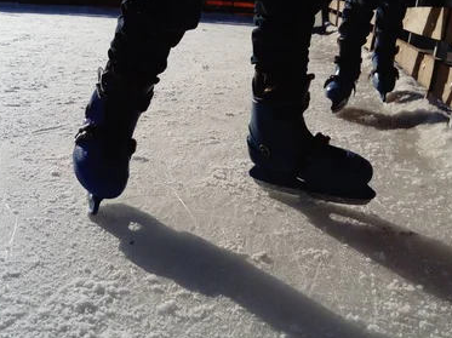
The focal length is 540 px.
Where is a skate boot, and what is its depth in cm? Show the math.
Pixel: (108, 136)
Opposite edges: (90, 212), (122, 78)
Apparent size = √((122 − 90)² + (212 − 78)²) = 138 px
Actual size ≈ 29.3 cm
Distance from the camera = focal length × actual size ÷ apparent size = 540 × 29.3 ÷ 138 = 114.7 cm
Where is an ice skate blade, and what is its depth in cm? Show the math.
Pixel: (309, 193)
Opposite edges: (255, 182), (366, 204)
Apparent size = √((366 − 255)² + (204 − 182)²) = 113 px
Actual size ≈ 26.6 cm
Distance from the camera = focal length × actual size ÷ apparent size = 540 × 26.6 ÷ 113 = 127.1 cm
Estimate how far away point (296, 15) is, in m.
1.200
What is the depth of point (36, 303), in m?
0.939
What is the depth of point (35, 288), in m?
0.974
